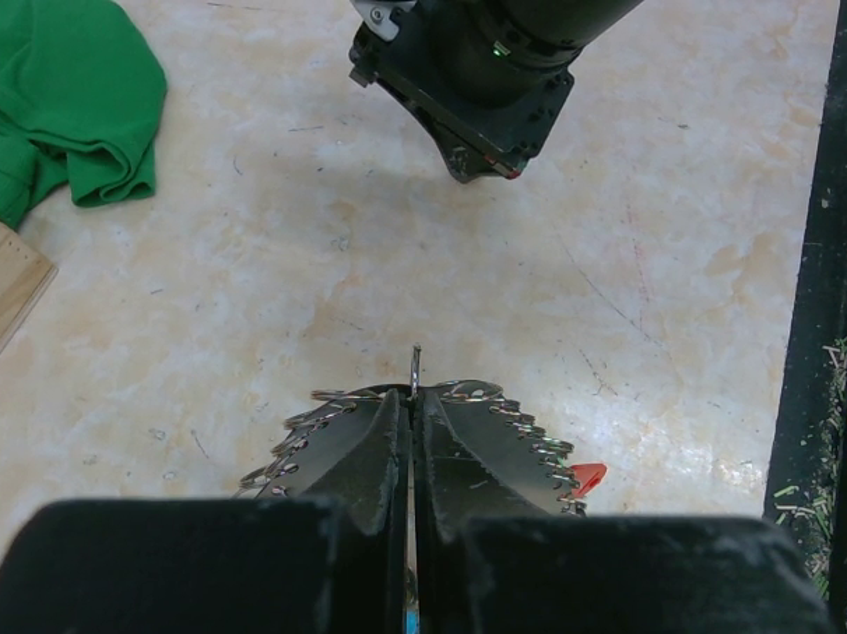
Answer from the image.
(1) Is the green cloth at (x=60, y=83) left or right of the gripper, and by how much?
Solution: 9.8 inches to the left.
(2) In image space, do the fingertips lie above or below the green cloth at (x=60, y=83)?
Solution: Below.
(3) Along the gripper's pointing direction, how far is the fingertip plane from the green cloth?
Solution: 11.6 inches.
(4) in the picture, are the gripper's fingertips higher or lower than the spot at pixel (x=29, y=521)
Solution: Higher.
